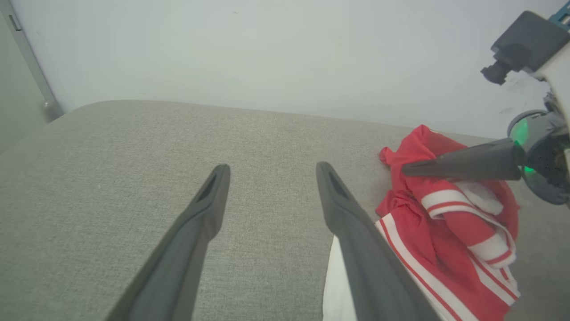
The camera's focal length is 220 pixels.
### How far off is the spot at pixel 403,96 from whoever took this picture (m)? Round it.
About 0.62 metres from the camera.

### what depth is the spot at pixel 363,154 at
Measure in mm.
It's about 348 millimetres away.

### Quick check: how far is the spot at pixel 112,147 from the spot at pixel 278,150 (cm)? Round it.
Close to 23 centimetres.

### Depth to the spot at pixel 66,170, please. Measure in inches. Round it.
10 inches.

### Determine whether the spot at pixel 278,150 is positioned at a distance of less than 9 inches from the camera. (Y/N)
N.

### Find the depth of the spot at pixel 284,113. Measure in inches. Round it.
Depth: 18 inches.

